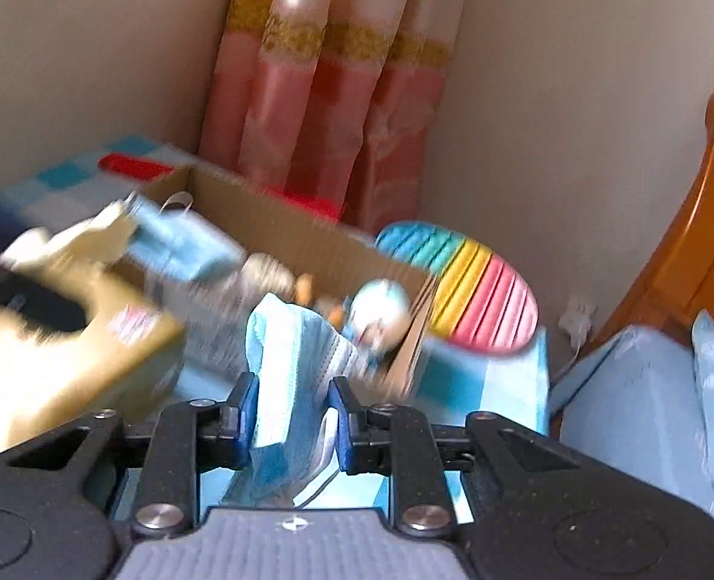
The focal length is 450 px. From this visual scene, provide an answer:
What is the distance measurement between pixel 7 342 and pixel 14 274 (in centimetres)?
10.0

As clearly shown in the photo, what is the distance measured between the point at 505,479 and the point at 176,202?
329mm

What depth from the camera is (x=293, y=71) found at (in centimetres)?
48.2

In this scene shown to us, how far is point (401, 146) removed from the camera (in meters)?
0.95

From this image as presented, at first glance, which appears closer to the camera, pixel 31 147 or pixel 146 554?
pixel 146 554

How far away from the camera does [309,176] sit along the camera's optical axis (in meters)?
0.64

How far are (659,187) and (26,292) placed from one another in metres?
1.17

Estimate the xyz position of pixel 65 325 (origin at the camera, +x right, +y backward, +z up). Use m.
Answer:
(-0.095, -0.126, -0.012)

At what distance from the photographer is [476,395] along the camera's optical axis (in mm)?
355

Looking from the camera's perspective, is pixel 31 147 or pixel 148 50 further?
pixel 148 50

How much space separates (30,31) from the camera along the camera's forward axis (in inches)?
10.99

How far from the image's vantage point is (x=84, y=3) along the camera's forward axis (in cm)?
32.1

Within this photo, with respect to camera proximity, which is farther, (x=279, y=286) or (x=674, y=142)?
(x=674, y=142)

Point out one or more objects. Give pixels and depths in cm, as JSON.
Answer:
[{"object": "mask", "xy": [289, 369], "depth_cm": 12.8}]

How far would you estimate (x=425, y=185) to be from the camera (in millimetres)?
1106

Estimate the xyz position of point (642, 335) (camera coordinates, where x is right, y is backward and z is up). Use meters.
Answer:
(0.619, -0.829, -0.099)

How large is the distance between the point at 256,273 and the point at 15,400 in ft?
0.67

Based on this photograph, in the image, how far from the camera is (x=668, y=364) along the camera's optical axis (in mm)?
761
